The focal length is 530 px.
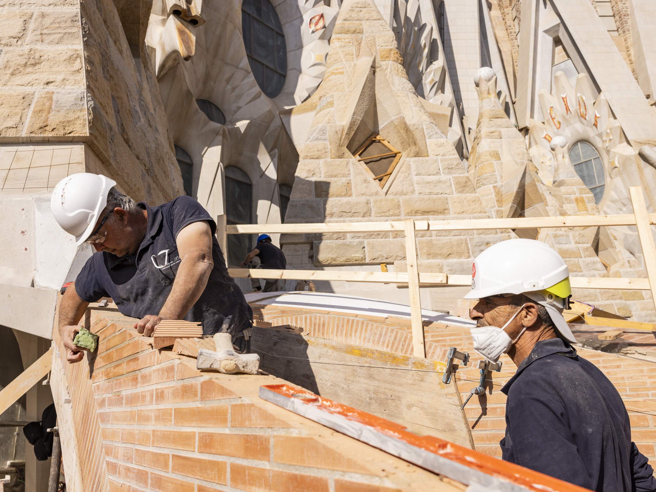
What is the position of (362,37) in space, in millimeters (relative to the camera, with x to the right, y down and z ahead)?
(617, -3695, 9454)

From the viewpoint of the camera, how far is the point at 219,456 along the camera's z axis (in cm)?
128

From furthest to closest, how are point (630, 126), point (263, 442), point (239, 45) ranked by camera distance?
point (630, 126) > point (239, 45) > point (263, 442)

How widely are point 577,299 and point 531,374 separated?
8145 millimetres

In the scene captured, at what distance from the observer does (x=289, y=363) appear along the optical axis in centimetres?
315

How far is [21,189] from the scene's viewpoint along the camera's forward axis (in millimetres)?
3404

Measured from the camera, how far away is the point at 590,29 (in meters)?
26.1

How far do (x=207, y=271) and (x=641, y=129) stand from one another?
1015 inches

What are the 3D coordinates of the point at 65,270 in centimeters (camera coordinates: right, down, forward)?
(-159, 15, 324)

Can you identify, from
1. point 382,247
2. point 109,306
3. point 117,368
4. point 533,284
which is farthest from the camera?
point 382,247

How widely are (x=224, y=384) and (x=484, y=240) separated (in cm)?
642

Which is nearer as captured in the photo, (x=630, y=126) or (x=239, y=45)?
(x=239, y=45)

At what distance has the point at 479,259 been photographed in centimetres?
165

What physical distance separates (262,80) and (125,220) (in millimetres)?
14312

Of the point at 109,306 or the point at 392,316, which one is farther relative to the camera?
the point at 392,316

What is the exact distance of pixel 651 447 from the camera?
2.35m

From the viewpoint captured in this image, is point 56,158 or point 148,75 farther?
point 148,75

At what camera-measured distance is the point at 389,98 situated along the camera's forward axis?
8.38 m

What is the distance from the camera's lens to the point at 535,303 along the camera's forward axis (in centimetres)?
153

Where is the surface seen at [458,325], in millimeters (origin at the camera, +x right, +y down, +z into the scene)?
(923, 557, 3756)

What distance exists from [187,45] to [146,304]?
1048cm

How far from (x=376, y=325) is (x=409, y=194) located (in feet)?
13.6

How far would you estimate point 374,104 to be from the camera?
8.35m
